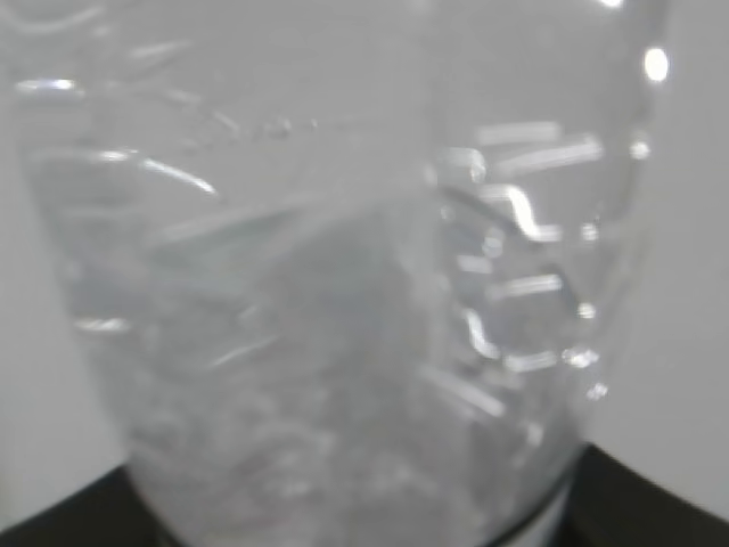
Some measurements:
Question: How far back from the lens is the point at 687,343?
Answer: 9.0 inches

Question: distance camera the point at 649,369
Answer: 9.1 inches

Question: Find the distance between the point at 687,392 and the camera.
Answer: 8.9 inches

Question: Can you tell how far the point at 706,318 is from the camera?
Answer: 9.0 inches

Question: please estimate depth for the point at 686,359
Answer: 9.0 inches

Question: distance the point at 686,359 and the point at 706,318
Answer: 0.7 inches

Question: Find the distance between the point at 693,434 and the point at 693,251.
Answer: 2.9 inches

